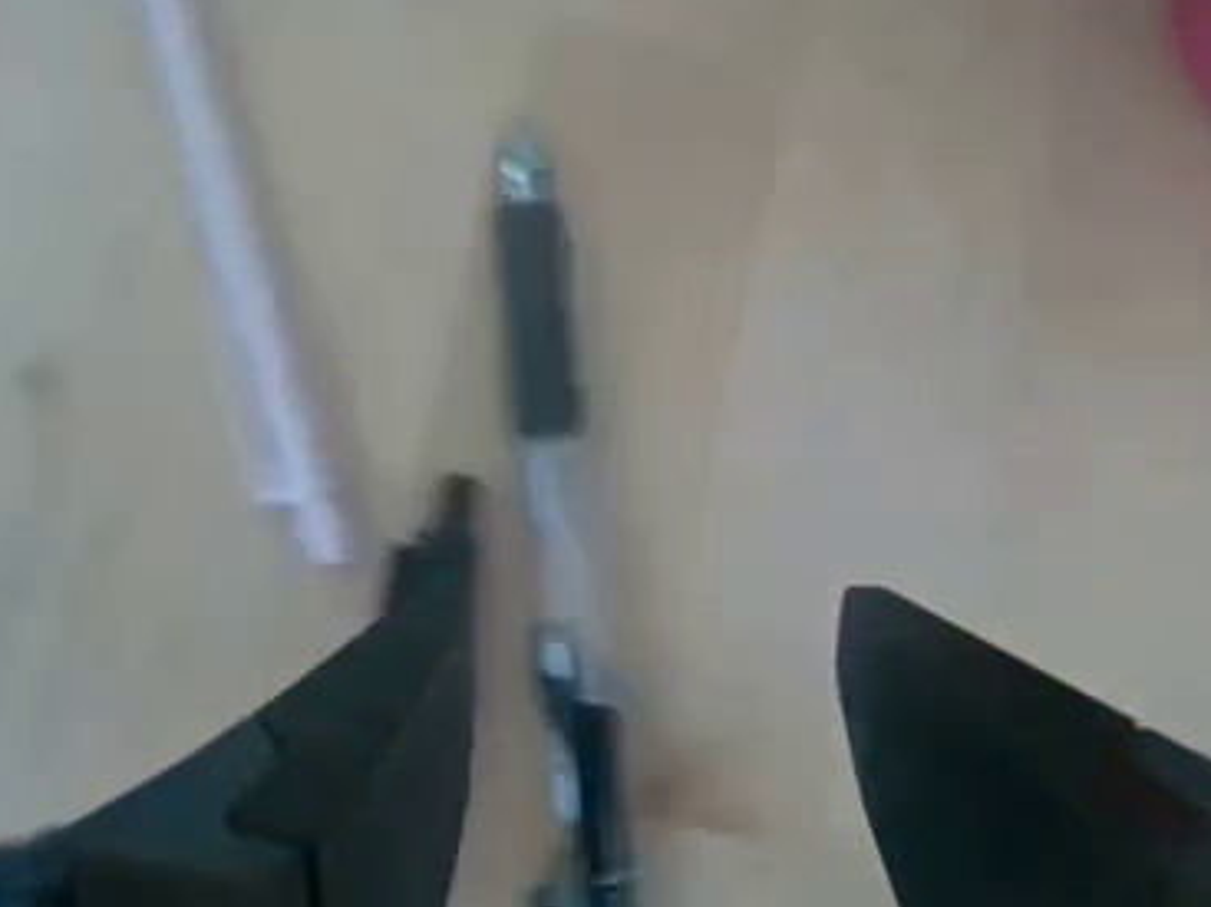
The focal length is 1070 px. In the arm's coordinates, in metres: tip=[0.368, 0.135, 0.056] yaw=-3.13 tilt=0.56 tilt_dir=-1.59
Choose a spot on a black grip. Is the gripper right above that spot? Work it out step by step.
Black grip: pixel (532, 222)
Where the gripper would land: (615, 663)
Error right in the image ≈ -0.013 m
Error up in the image ≈ 0.071 m
Image right, in the arm's axes = (cos(yaw), sin(yaw)) = (cos(-3.13), sin(-3.13)) = (-1.000, -0.012)
Image up, in the arm's axes = (-sin(yaw), cos(yaw)) = (0.012, -1.000)
Move = error right · image right + error up · image up = -0.013 · (-1.000, -0.012) + 0.071 · (0.012, -1.000) = (0.014, -0.071) m
New position = tip + move = (0.368, 0.135) + (0.014, -0.071) = (0.382, 0.064) m
Length of the move = √(0.014² + (-0.071)²) = 0.072 m
Lined up (within 0.02 m)? 0.072 ≥ 0.02, so no
